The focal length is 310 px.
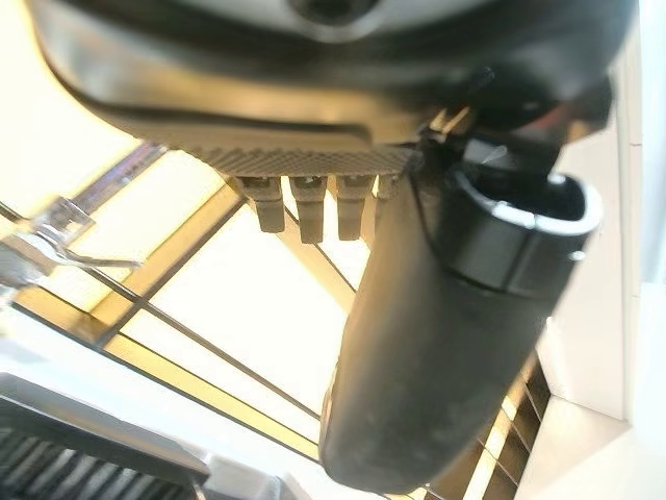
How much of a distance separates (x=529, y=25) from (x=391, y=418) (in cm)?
7.3

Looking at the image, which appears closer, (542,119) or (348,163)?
(542,119)

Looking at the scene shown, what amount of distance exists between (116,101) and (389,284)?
5.4cm

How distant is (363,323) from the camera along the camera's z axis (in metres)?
0.069

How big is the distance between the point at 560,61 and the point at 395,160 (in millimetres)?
32

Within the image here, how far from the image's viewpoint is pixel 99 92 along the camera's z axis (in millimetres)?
49

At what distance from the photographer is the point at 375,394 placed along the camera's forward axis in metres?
0.072

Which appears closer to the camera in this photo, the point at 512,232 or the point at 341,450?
the point at 512,232

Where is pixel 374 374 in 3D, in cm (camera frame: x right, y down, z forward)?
(0.6, 2.4, 7.0)

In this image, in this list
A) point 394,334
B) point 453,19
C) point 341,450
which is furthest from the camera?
point 341,450

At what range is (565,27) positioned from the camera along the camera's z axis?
41mm

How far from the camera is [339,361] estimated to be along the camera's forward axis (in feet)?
0.265

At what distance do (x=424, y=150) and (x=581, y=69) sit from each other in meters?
0.024

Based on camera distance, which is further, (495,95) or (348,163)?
(348,163)

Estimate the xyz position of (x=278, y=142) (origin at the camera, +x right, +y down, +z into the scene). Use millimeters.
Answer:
(-13, -24, 62)

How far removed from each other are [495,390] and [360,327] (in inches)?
1.17

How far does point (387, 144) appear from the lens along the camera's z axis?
0.199 feet

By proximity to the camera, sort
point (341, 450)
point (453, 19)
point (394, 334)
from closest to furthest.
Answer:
1. point (453, 19)
2. point (394, 334)
3. point (341, 450)

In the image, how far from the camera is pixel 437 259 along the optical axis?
0.172ft

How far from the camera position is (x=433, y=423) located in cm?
7.0

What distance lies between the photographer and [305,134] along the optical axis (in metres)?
0.059

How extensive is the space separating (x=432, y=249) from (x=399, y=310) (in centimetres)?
1.4

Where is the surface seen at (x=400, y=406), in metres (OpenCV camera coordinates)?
(0.011, 0.031, 0.070)
